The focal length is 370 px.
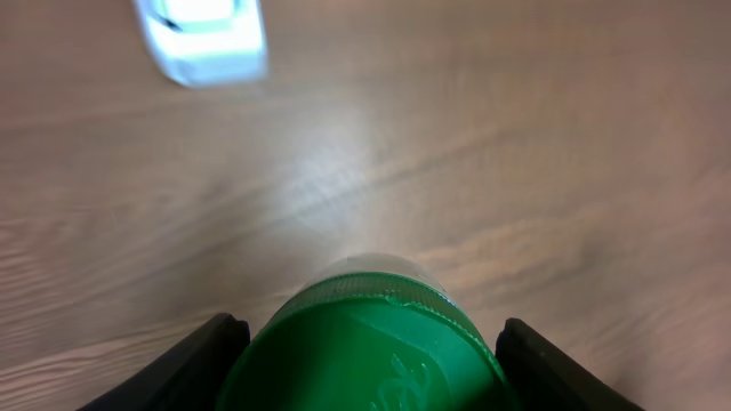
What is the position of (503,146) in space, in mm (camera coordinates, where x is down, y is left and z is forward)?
(-75, -169, 461)

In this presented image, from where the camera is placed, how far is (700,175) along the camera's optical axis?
21.25 inches

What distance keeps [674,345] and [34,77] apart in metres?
0.824

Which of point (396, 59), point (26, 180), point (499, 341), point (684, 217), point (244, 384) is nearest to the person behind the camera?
point (244, 384)

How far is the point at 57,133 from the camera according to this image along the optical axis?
13.63 inches

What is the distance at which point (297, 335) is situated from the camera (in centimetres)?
7.4

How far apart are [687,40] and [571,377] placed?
704 mm

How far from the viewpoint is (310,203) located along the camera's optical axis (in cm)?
40.1

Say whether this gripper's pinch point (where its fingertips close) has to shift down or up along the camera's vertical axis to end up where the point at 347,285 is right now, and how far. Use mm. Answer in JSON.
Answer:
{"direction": "up", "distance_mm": 17}

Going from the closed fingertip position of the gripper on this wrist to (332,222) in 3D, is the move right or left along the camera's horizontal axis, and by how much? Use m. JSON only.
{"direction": "left", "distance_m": 0.036}

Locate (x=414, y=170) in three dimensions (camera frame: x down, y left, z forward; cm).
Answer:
(-4.2, -5.4, 43.2)

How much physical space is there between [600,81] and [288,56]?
41.6 cm

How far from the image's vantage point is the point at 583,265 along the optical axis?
0.484 metres

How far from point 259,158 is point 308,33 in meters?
0.149

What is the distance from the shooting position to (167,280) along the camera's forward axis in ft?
1.194

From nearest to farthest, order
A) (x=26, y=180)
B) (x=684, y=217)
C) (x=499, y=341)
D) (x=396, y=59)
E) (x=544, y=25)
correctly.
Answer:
(x=499, y=341)
(x=26, y=180)
(x=396, y=59)
(x=544, y=25)
(x=684, y=217)

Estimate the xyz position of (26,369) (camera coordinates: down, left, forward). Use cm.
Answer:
(14.7, 30.8, 33.3)

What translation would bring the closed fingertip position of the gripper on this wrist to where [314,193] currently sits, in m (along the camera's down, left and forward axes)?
(-0.048, 0.056, 0.307)

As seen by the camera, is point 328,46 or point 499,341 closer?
point 499,341

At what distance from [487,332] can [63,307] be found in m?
0.444

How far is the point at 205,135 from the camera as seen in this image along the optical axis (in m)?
0.378

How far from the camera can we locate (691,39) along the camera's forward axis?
0.546 metres

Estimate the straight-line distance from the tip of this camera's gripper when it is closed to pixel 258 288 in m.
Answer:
0.315

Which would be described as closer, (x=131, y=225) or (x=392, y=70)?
(x=131, y=225)

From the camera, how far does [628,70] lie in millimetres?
515

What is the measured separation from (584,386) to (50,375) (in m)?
0.445

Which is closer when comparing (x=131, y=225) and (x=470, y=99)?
(x=131, y=225)
